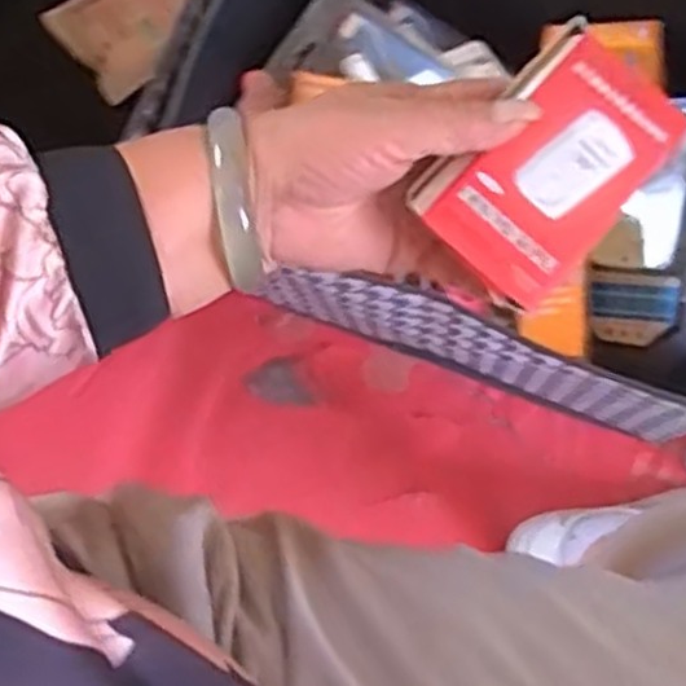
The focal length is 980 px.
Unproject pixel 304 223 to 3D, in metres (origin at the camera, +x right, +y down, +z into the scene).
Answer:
(-0.015, -0.049, 0.406)

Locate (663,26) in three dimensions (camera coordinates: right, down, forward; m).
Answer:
(0.236, -0.232, 0.702)

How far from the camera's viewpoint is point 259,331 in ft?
2.737

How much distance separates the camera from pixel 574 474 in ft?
2.553

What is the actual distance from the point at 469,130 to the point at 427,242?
0.198 ft

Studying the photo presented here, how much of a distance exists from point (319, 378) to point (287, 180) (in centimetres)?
42.9

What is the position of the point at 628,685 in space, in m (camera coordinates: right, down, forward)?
(0.097, 0.116, 0.326)

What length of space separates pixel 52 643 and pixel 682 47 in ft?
2.100

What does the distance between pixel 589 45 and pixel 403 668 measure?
0.252m

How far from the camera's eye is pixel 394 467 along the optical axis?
0.781 meters

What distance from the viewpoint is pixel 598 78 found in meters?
0.387

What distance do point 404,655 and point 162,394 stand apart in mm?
508

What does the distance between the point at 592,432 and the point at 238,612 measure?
49.2 centimetres

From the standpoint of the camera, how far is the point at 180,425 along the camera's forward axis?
811mm

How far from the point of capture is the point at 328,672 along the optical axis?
34.9 cm

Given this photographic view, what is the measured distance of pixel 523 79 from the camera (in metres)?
0.394

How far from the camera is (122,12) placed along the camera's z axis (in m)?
0.873

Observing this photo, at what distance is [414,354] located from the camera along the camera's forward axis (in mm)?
820
